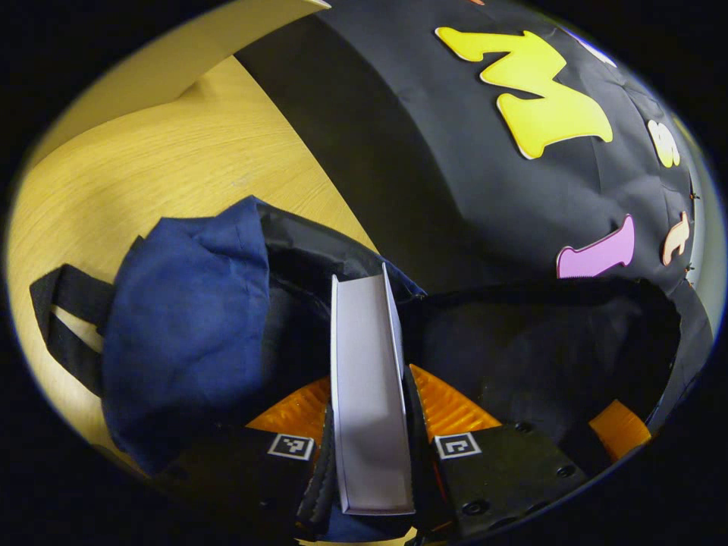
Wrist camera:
Is the spot at pixel (205, 240) nearer the camera than the spot at pixel (328, 412), or is it the reverse?
The closer one is the spot at pixel (328, 412).

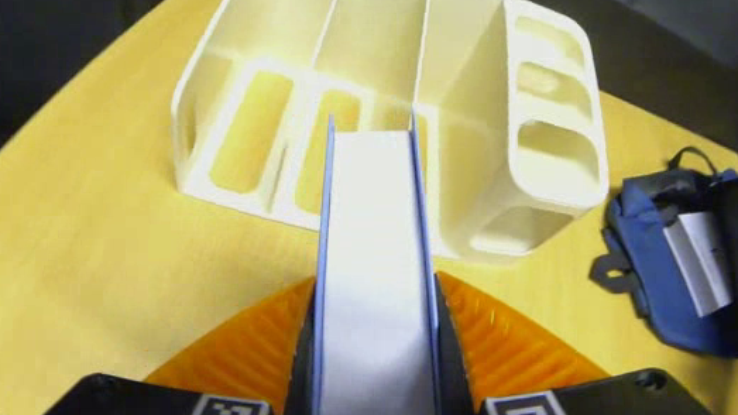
Is the spot at pixel (642, 236) nearer the camera than the spot at pixel (510, 342), or is it the reverse?
The closer one is the spot at pixel (510, 342).

